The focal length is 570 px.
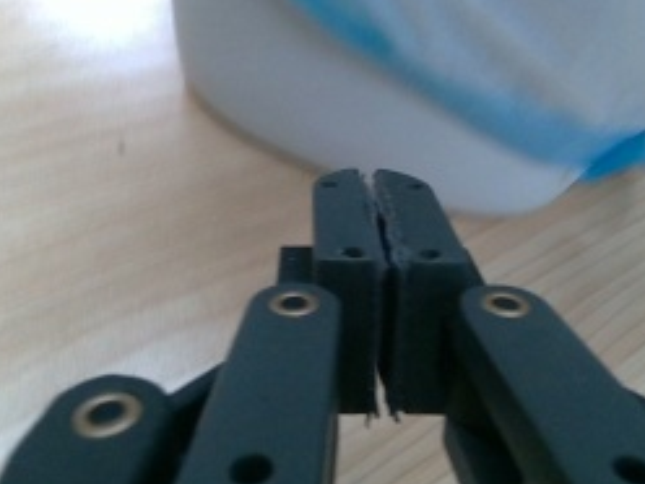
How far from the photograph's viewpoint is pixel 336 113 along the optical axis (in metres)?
0.188

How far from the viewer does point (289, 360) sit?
6.6 cm

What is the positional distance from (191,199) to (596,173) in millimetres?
142

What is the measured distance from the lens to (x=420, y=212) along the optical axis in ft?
0.332

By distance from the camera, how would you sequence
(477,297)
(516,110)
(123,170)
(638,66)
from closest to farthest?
(477,297), (638,66), (516,110), (123,170)

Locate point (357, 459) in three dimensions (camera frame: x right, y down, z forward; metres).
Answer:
(0.010, 0.062, 0.163)

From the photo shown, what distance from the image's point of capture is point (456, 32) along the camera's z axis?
138mm

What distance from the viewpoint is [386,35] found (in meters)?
0.145

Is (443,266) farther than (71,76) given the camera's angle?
No

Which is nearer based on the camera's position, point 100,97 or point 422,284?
point 422,284

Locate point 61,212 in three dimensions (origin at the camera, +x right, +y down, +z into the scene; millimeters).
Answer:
(-89, -10, 193)

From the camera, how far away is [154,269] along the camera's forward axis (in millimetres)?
186

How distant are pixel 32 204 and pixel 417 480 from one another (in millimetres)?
153

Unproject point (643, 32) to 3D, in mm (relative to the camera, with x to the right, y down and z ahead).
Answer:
(71, -47, 123)

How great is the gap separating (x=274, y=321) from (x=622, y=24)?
0.105 m

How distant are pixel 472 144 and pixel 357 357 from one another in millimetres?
115

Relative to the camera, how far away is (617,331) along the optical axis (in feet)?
0.659

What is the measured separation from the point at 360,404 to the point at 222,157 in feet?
0.492

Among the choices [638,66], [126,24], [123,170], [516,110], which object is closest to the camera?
[638,66]

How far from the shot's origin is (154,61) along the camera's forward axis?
0.795 feet

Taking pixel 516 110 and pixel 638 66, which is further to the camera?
pixel 516 110

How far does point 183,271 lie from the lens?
188 mm

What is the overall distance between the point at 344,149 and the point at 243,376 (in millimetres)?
146
